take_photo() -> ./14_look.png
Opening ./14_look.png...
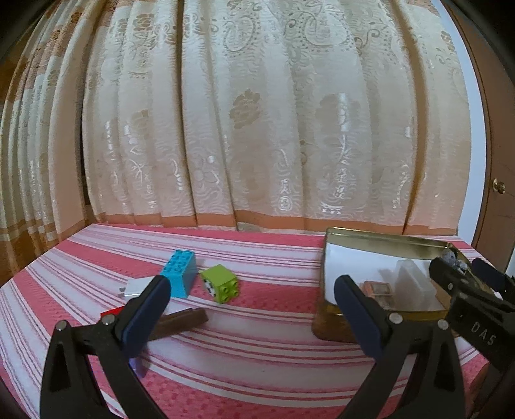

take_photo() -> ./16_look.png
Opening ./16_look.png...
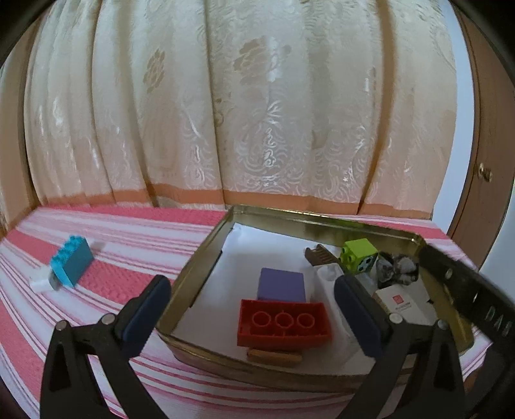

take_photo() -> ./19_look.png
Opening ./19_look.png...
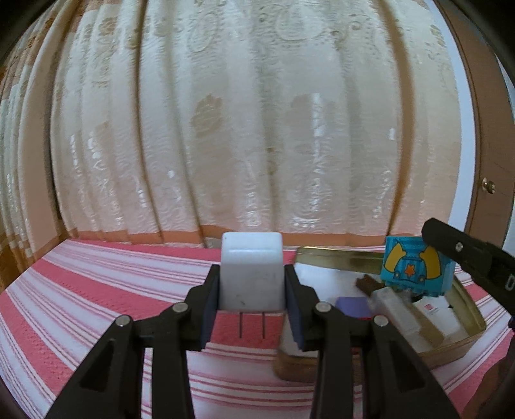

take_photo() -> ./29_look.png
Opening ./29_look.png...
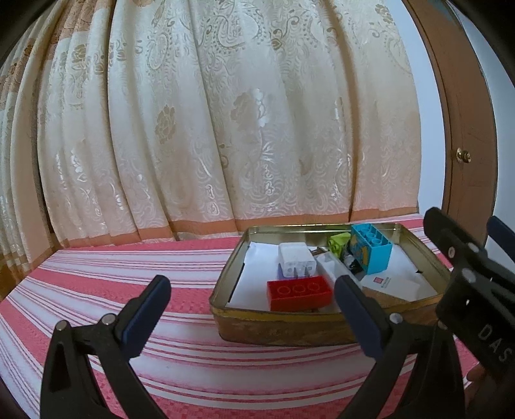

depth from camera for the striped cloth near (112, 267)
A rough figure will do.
~333 millimeters
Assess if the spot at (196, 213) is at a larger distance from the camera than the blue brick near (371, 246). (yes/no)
yes
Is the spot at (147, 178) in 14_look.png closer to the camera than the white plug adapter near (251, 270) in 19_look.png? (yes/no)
no
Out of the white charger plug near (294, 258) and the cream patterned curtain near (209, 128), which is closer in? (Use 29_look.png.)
the white charger plug
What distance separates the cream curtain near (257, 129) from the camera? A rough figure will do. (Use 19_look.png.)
~309 millimeters
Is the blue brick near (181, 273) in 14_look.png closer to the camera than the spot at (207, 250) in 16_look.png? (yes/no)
no
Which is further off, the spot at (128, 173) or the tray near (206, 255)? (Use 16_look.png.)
the spot at (128, 173)
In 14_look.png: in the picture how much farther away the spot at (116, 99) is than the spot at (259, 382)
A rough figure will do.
~207 millimeters
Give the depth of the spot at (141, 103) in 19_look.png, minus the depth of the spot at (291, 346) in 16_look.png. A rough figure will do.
159 millimeters
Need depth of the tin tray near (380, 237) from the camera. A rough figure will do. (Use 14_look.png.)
~305 millimeters
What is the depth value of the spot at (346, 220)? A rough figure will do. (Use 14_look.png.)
~407 millimeters
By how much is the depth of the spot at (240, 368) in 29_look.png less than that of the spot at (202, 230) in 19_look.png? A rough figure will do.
275 millimeters
